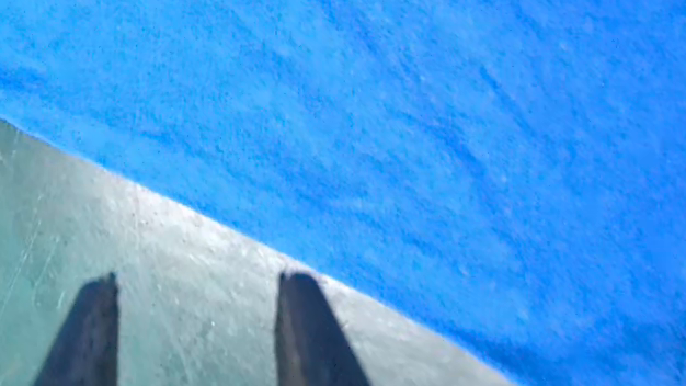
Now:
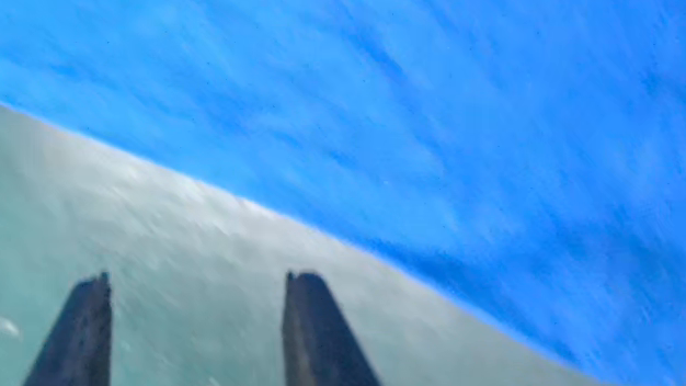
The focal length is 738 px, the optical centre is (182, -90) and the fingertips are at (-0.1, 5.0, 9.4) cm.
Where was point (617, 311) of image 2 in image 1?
out of view
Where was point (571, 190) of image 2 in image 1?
[640, 293]
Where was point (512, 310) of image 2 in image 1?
out of view
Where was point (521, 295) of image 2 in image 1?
out of view
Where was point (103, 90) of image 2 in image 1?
[196, 160]
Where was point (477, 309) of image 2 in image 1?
out of view
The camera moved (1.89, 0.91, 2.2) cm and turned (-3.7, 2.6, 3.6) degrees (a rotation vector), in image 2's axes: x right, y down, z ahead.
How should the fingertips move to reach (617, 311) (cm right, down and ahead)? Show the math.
Same point in image 1: out of view, so can't triangulate
Estimated depth: about 15.1 cm
Right of the camera: about 8.9 cm
Down from the camera: about 7.7 cm
From the fingertips = (right, down, depth) - fingertips = (8.9, 7.7, 15.1) - (-0.1, 5.0, 9.4) = (9.0, 2.7, 5.7) cm
Between the fingers? no
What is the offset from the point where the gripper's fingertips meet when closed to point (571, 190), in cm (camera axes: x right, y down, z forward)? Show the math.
Same point in image 1: (640, 293)
Lens distortion: small
Corrected for the turn = (640, 293) rotated by (3.7, -2.6, -3.6) degrees = (603, 199)
Disparity in x = 603 - 571 = 32 px
Pixels from centre = 603 - 182 = 421 px
Depth = (focal length * move right - pixels from centre * move ahead) / disparity = (738 * 1.89 - 421 * 2.2) / 32 = (1394.82 - 926.2) / 32 = 468.62 / 32 = 14.6 cm
Right of the camera: about 7.7 cm
Down from the camera: about 5.2 cm
From the fingertips = (right, down, depth) - fingertips = (7.7, 5.2, 14.6) - (-0.1, 5.0, 9.4) = (7.8, 0.2, 5.2) cm
Between the fingers? no
